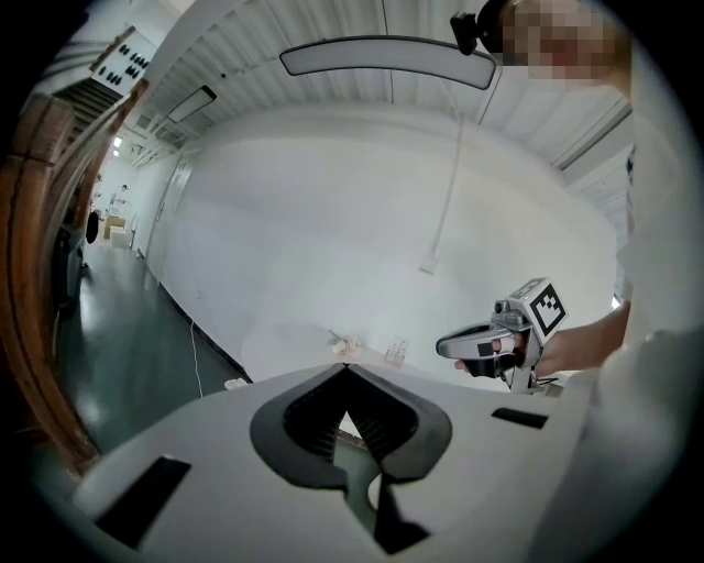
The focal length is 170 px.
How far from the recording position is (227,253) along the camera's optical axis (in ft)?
4.078

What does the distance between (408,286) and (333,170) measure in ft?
3.086

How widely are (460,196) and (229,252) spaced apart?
1.791m

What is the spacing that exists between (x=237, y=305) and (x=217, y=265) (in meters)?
0.451

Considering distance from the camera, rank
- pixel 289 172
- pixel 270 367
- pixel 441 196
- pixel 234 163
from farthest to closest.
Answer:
pixel 234 163, pixel 289 172, pixel 441 196, pixel 270 367

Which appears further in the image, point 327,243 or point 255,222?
point 255,222

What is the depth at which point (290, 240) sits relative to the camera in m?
1.096

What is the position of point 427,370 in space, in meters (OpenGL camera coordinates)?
(0.455, -0.527, -0.871)

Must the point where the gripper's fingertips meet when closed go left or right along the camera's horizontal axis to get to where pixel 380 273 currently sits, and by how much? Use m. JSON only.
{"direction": "right", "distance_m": 0.162}

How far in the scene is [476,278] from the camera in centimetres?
83.4

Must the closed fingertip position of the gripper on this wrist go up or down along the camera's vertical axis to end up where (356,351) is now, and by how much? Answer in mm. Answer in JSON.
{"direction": "down", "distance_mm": 286}

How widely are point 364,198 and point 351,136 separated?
583mm

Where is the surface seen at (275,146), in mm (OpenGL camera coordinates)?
(-684, 1231, -1192)

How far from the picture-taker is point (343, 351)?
757 mm

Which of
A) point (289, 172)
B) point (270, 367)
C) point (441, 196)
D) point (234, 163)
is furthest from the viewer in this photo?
point (234, 163)

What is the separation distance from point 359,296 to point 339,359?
383mm

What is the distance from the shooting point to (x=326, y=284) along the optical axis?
1.028m

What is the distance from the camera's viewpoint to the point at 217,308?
1.253m

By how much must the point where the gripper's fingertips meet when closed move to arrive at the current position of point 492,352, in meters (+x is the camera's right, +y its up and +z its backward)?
(0.187, -0.044, -0.068)

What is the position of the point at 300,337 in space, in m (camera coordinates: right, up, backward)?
(-0.255, -0.283, -0.807)

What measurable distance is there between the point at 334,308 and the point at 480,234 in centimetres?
99.8

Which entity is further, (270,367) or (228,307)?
(228,307)

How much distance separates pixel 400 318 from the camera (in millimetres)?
923

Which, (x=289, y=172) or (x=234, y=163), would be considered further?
(x=234, y=163)

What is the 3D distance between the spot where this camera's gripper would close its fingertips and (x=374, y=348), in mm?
913

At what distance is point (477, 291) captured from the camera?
0.829 m

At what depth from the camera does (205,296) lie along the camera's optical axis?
4.268 ft
